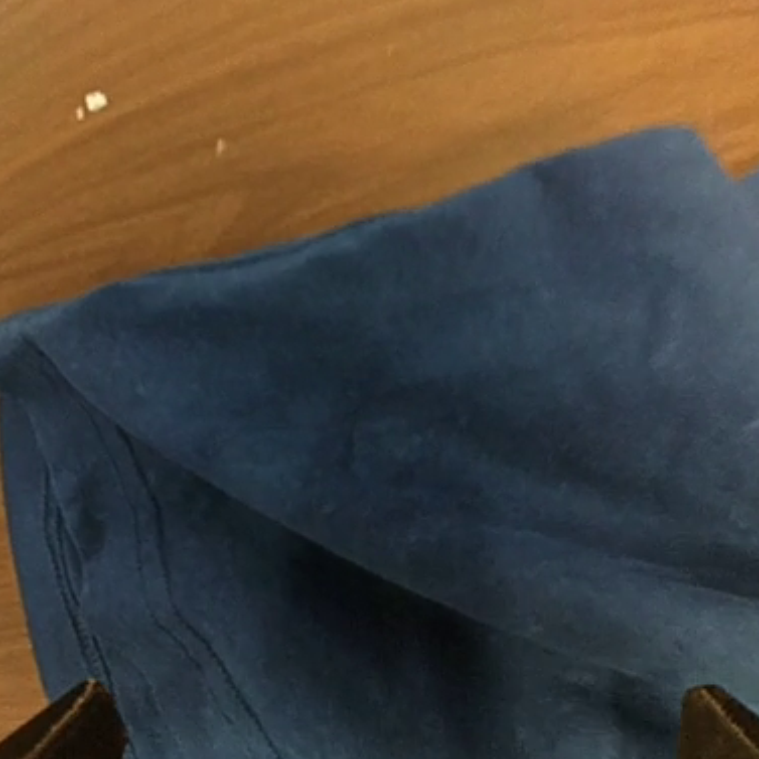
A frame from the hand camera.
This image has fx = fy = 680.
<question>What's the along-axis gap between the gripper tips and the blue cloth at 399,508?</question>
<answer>5.5 cm</answer>
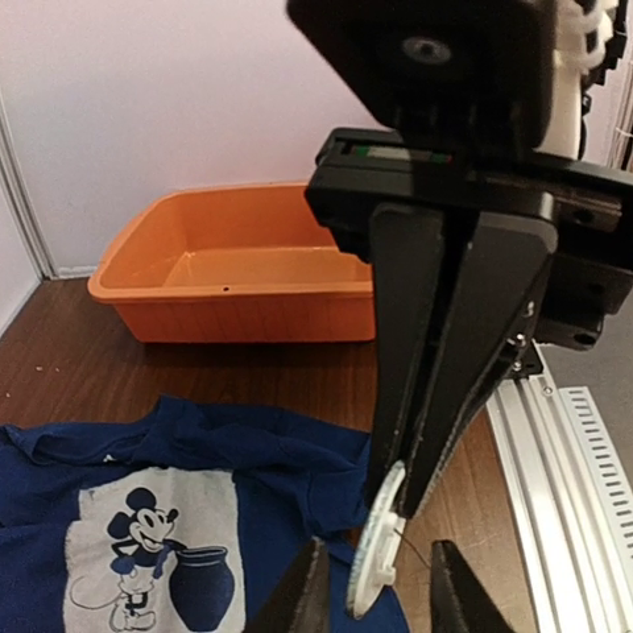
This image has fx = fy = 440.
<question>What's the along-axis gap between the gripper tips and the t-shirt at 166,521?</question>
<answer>17.5 cm</answer>
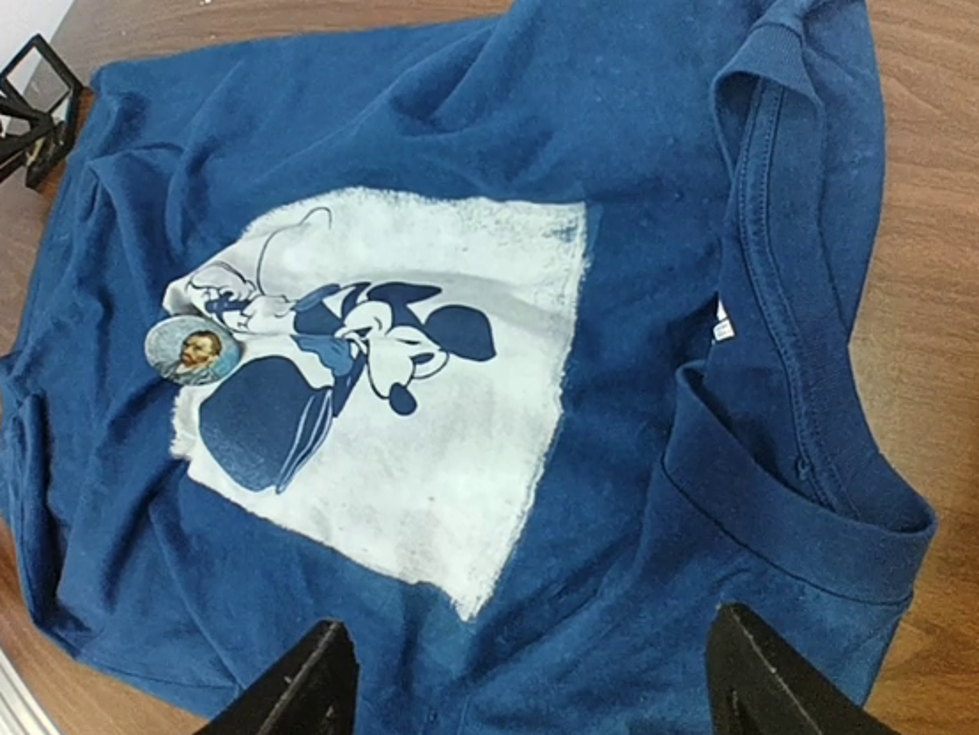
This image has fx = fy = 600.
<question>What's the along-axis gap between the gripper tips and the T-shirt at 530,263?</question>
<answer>14.3 cm</answer>
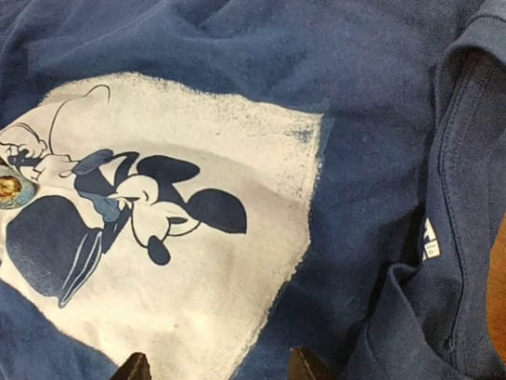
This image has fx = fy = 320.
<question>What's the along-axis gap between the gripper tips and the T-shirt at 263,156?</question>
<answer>7.1 cm</answer>
